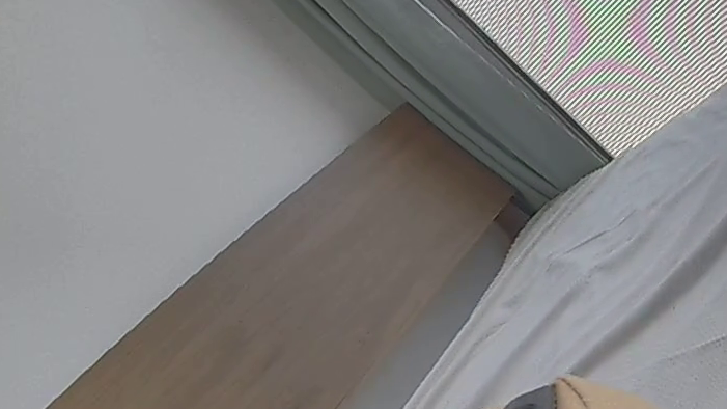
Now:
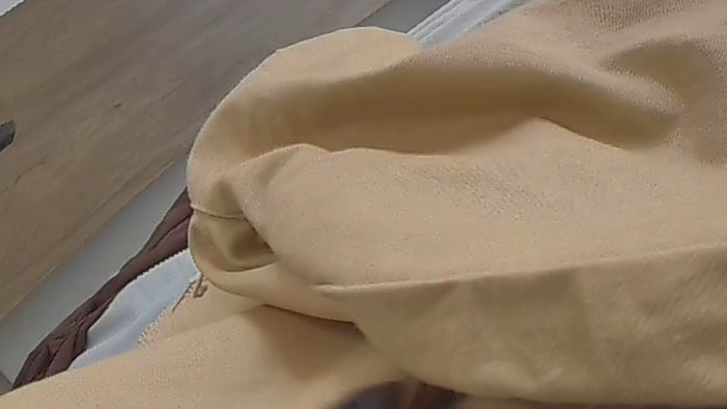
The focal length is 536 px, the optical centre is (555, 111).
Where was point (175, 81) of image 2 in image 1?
out of view
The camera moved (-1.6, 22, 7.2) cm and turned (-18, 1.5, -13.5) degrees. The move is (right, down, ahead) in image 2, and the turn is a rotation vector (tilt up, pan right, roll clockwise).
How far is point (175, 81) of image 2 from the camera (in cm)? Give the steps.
In image 1: out of view, so can't triangulate
Depth by eye ≈ 80.7 cm
